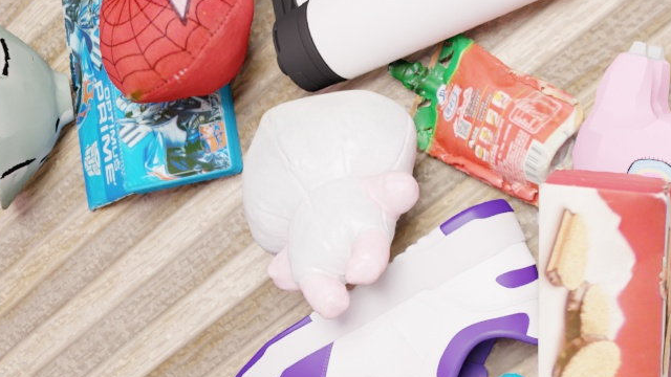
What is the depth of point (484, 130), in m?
0.633
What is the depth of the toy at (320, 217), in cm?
62.8
